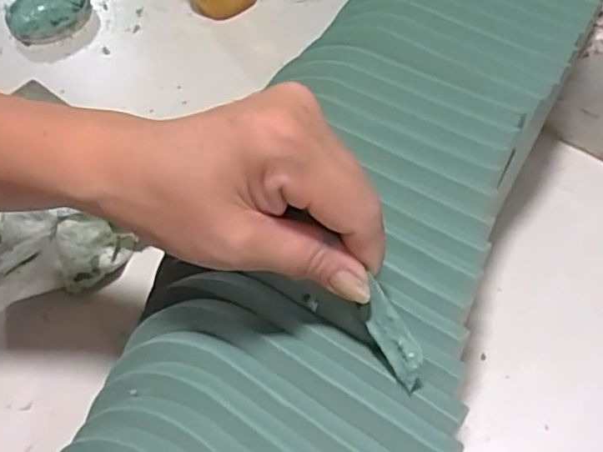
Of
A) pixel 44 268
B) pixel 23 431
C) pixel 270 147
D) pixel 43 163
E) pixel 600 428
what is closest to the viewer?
pixel 270 147

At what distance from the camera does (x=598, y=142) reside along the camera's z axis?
43.9cm

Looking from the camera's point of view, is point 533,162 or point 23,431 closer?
point 23,431

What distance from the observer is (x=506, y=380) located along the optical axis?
367 millimetres

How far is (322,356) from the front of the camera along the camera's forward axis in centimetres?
26.4

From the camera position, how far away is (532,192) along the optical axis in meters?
0.443

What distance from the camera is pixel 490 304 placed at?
397 mm

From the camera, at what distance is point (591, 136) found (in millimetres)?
440

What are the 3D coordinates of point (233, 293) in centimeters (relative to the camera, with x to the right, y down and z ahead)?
(-3.2, 3.3, 29.3)

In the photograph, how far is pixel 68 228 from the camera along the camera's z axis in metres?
0.410

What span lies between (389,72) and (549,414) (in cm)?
22.1

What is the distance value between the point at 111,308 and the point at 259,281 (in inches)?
7.47

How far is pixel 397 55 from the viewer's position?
0.365 meters

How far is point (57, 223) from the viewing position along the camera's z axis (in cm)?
41.1

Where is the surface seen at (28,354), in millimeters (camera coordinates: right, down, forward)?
(-187, 88, 424)

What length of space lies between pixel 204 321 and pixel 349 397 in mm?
80

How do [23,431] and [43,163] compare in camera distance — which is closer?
[43,163]

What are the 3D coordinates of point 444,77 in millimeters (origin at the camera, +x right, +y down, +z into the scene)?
(83, -85, 347)

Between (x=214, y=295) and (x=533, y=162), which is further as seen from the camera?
(x=533, y=162)

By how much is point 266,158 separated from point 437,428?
126mm

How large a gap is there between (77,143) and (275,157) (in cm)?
8.6

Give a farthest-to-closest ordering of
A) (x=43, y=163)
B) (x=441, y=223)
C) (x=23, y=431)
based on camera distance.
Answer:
(x=23, y=431) > (x=441, y=223) > (x=43, y=163)

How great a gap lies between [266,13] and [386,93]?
0.313m
